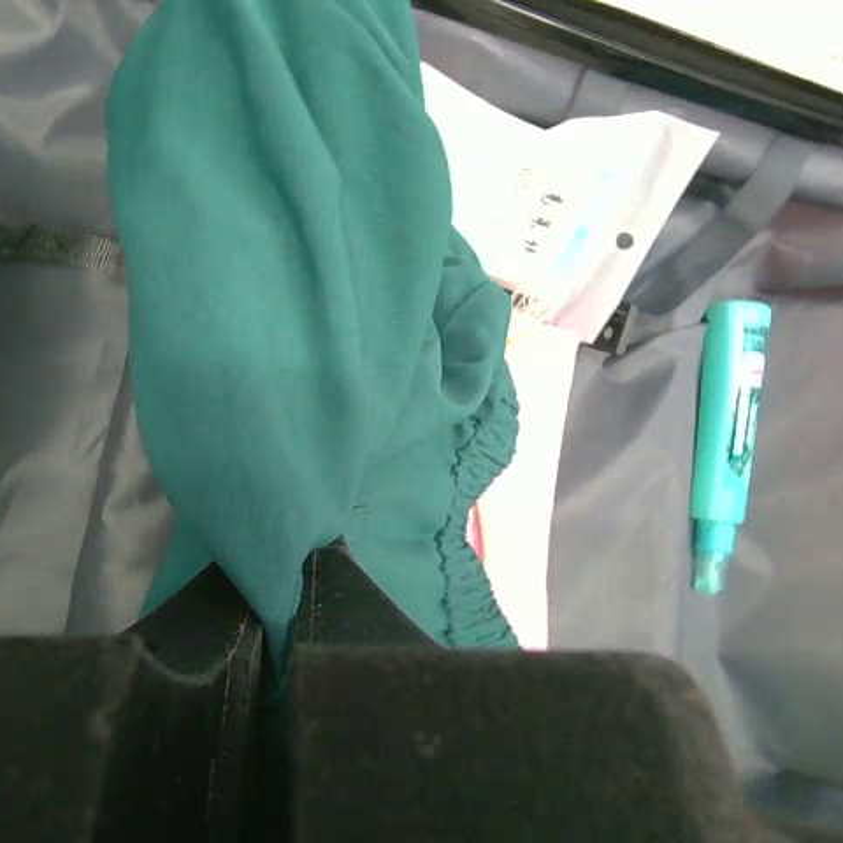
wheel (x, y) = Wheel not visible
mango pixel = Not in the image
green garment position in the image = [287, 317]
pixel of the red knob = Can't see any red knob
the teal pen-like tube width across = 1.3 inches
